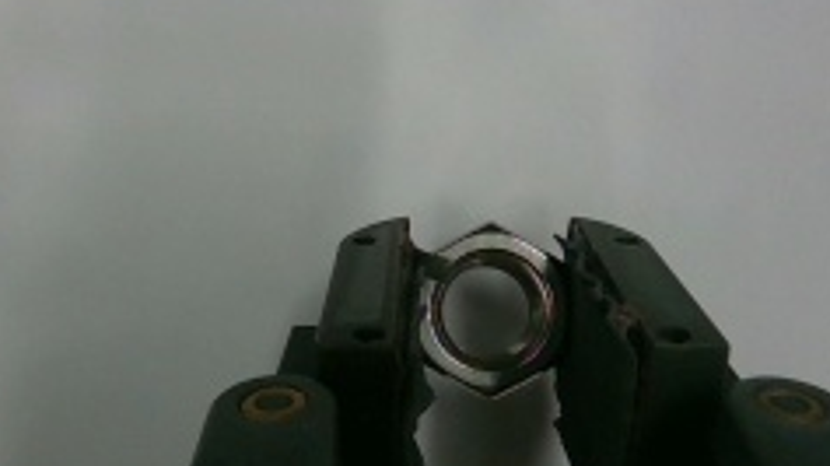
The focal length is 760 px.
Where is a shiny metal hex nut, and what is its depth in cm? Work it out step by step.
Position in the image: (492, 250)
Edge pixels: (457, 380), (525, 242)
Size in pixels = √((525 − 457)² + (380 − 242)²) = 154 px
Actual size ≈ 1.9 cm
Depth = focal length × actual size ÷ size in pixels = 760 × 1.9 ÷ 154 = 9.4 cm
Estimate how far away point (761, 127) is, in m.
0.122
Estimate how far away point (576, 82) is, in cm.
12.2
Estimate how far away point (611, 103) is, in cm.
12.2
